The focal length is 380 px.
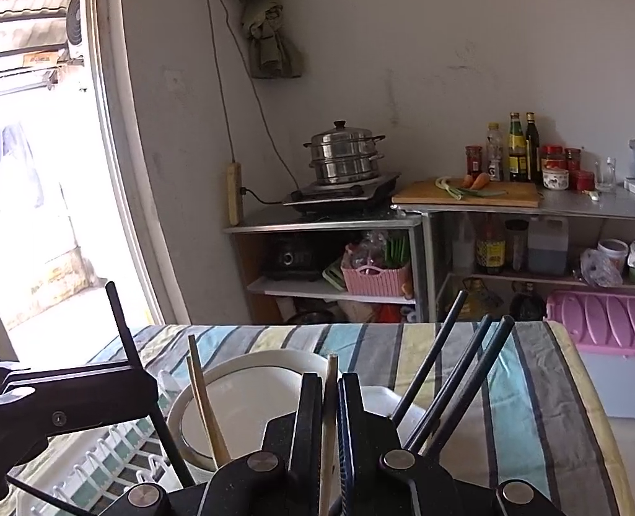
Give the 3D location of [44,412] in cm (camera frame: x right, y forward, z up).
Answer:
(-7.7, 8.0, -4.1)

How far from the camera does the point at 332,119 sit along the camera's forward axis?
1.58m

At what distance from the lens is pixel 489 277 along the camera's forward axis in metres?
1.33

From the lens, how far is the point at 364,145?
1.29 metres

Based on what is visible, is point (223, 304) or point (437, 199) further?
point (223, 304)

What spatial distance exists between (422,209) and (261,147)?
31.56 inches

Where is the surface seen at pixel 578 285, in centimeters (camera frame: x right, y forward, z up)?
(96.6, 117.5, -8.4)

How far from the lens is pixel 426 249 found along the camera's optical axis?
1125 mm

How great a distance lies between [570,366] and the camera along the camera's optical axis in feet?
1.16

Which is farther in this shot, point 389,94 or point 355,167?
point 389,94

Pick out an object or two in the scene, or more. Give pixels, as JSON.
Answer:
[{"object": "pale wooden chopstick", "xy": [326, 469]}]

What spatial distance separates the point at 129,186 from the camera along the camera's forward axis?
115.3 centimetres

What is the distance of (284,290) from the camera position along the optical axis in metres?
1.44

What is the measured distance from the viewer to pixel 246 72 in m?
1.47

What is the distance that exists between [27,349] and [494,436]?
3.17 metres

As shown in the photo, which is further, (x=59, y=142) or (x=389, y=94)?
(x=59, y=142)

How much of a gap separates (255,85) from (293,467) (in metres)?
1.71

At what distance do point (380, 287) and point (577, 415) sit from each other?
0.95m
